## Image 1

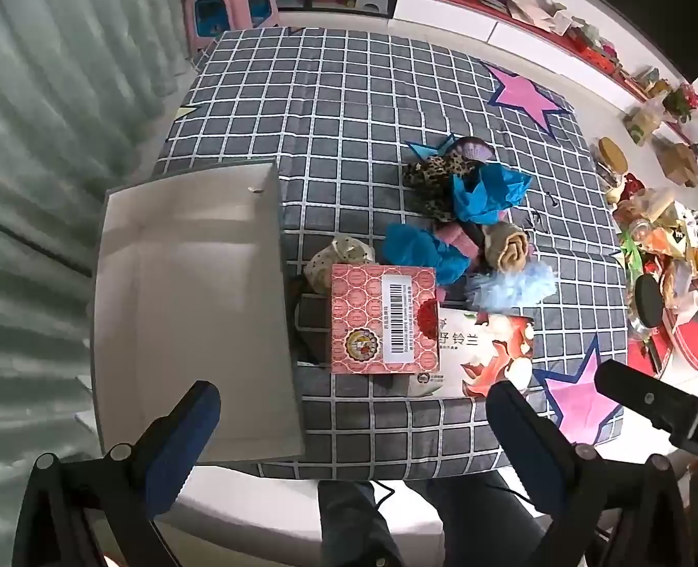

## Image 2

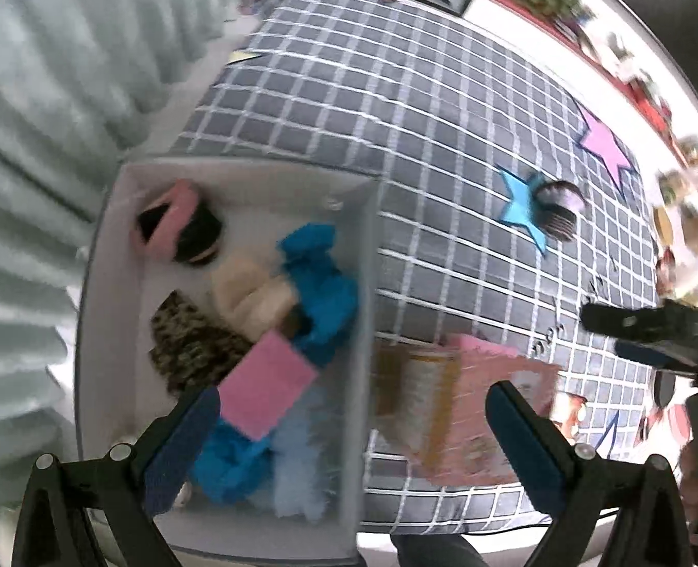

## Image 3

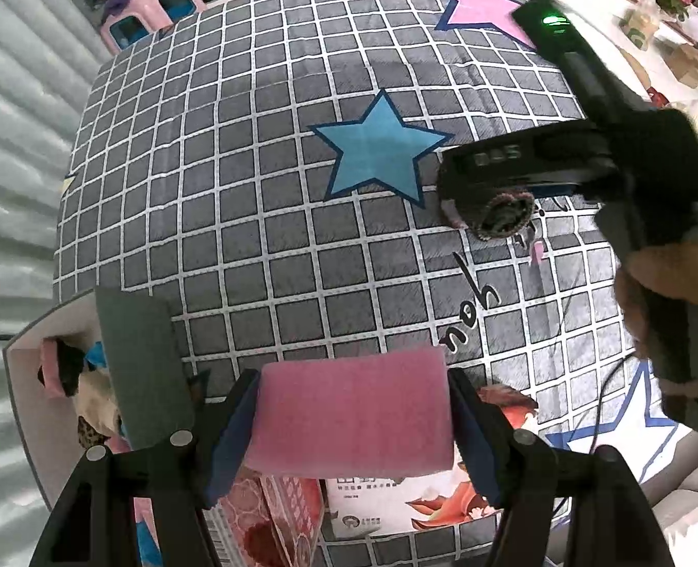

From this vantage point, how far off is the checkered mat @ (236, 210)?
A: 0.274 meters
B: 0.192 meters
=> A
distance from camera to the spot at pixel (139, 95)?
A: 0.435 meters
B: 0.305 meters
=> B
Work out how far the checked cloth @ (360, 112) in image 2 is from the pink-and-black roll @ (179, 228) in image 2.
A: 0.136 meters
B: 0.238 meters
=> B
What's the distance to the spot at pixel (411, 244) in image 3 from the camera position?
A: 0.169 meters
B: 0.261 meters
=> B
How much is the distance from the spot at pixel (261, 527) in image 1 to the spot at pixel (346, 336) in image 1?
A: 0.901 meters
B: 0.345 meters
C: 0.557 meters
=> A
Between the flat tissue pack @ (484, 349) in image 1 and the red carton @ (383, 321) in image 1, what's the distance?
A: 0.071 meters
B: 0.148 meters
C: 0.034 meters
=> B
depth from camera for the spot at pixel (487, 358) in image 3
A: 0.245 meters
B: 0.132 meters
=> A
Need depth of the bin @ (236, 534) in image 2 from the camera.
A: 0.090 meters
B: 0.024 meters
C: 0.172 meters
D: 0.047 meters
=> C
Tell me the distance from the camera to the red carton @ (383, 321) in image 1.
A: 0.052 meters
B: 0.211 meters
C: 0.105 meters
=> B
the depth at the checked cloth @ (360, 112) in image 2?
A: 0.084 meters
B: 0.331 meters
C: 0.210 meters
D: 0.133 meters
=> B
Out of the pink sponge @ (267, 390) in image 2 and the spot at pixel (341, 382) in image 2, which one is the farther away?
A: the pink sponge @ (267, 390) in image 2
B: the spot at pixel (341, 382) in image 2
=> B
